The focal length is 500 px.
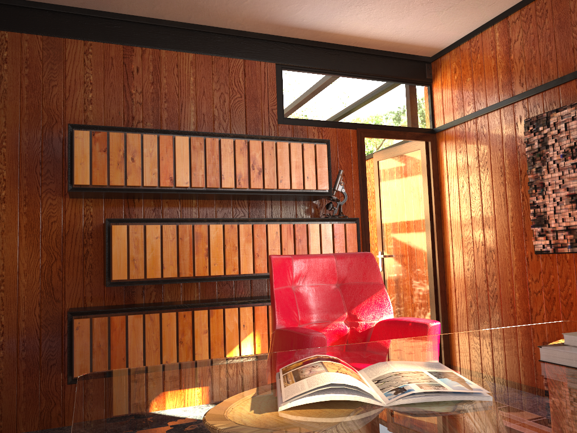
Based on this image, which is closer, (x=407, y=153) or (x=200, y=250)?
(x=200, y=250)

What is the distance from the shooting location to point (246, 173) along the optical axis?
3.18 meters

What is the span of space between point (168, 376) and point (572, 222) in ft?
8.40

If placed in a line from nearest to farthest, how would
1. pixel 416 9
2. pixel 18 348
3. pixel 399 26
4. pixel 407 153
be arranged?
pixel 18 348 → pixel 416 9 → pixel 399 26 → pixel 407 153

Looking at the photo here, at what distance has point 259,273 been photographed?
125 inches

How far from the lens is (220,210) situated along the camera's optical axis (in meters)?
3.42

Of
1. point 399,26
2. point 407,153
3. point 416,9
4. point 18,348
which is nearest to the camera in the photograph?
point 18,348

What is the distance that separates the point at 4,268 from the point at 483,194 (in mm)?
3197

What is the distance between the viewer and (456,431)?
82 cm

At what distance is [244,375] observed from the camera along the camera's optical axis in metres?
1.28

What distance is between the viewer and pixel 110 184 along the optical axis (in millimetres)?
2868

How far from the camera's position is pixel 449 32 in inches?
147

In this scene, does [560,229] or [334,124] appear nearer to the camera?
[560,229]

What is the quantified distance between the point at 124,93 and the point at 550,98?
8.88 ft

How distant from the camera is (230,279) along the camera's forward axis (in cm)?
309

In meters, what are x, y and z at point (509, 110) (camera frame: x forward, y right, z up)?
(3.42, 1.51, 0.73)

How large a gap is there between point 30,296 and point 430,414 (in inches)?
107

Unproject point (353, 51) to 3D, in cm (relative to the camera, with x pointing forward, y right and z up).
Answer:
(391, 51, 129)

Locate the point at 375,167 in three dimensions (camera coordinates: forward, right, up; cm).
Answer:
(471, 82, 46)

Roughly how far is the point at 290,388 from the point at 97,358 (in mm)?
2061

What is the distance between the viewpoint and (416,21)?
11.6 feet

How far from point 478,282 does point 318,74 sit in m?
1.97

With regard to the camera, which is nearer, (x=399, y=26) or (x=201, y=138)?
(x=201, y=138)
